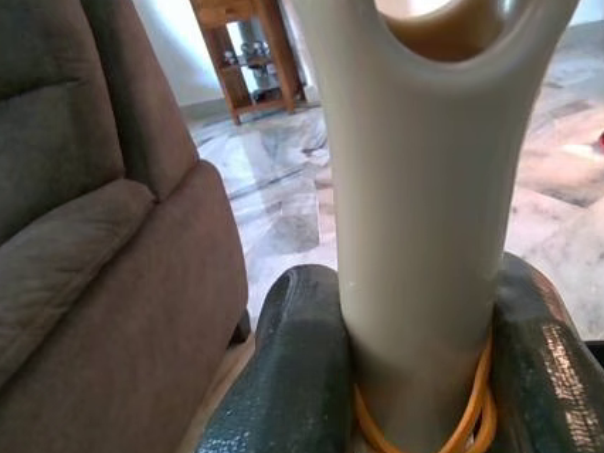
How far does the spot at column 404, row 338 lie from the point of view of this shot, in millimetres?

69 millimetres

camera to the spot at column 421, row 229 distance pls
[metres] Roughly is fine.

0.06 metres

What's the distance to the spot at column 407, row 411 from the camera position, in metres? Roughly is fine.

0.08 metres

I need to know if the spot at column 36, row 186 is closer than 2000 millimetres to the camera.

Yes

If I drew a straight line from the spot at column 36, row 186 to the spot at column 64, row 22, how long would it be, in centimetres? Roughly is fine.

26 centimetres

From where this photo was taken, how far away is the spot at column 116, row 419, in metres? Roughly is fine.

0.90 metres

